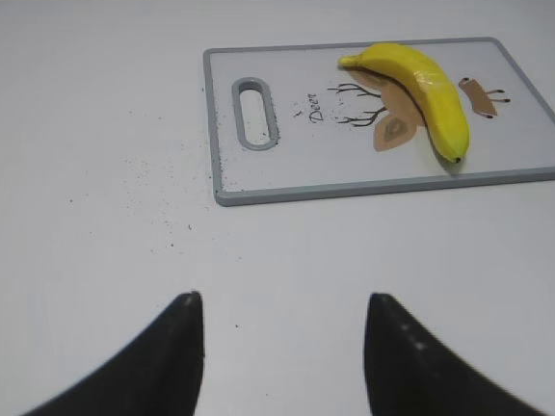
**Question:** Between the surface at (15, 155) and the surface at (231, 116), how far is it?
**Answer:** About 20.7 centimetres.

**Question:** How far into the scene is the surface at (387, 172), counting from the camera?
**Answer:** About 43.9 centimetres.

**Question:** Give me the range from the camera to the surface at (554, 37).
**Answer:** About 58.4 centimetres.

